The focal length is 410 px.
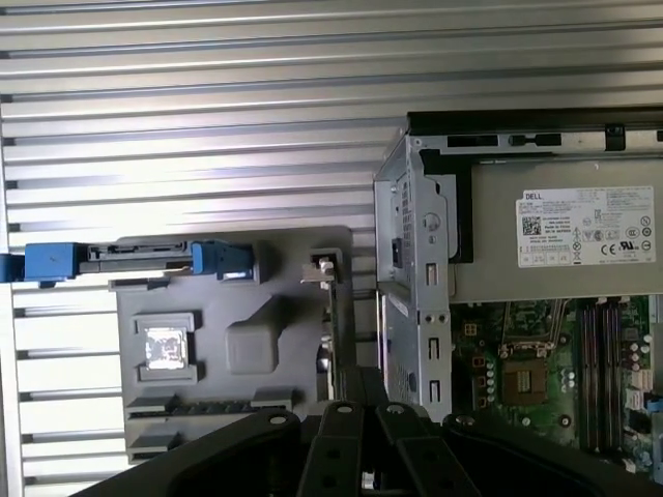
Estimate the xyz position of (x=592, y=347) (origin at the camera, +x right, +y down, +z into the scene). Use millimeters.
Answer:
(233, 84, 363)

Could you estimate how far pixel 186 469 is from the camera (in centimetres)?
8.3

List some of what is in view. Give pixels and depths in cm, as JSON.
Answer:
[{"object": "ram", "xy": [334, 326], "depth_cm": 30.0}]

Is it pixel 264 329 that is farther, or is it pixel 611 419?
pixel 611 419

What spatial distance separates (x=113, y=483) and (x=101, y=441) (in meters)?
0.377

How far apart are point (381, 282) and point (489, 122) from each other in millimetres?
186

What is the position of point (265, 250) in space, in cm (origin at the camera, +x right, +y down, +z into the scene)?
(-6.0, -0.3, 36.9)

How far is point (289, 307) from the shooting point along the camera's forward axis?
0.373 meters

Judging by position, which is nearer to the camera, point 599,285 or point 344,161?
point 599,285

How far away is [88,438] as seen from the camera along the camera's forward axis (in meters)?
0.381

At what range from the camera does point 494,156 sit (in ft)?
0.710

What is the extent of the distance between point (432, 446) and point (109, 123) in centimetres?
40.3

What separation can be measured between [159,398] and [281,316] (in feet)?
0.460

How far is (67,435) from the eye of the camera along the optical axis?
38.1 cm

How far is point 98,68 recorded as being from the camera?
37.7 cm

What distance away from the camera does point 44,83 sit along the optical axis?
377mm

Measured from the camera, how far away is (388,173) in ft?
1.071

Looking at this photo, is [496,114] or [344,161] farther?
[344,161]
